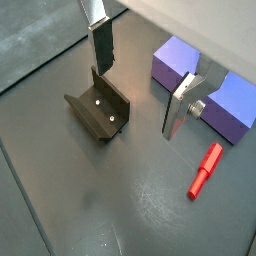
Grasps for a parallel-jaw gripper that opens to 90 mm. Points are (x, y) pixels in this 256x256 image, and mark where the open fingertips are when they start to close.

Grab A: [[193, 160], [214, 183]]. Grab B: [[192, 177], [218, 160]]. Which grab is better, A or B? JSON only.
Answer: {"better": "A", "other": "too_narrow"}

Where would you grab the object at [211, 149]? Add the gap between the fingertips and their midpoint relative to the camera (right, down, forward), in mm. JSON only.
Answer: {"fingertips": [[193, 161], [214, 182]], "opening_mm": 45, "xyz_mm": [152, 64, 300]}

